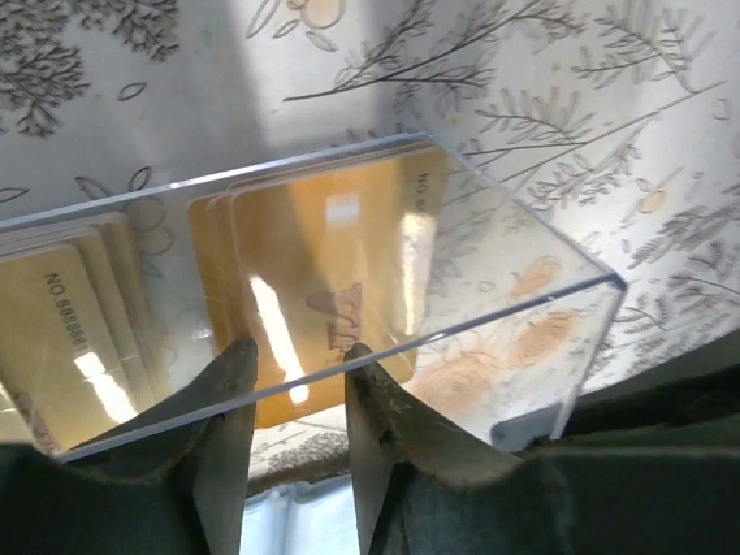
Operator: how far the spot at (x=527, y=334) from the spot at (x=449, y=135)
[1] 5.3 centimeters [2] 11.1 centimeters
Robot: 2
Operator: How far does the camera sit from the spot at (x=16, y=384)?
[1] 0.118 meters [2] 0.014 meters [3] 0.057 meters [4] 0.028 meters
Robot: 1
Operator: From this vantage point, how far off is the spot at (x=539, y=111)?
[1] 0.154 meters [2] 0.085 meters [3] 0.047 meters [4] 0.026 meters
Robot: 1
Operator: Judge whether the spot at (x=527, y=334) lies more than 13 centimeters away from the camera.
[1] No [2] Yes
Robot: 2
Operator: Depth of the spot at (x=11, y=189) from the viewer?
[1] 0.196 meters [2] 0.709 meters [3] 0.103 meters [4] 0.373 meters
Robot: 3
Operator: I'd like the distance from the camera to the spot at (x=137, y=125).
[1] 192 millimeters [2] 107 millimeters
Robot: 2
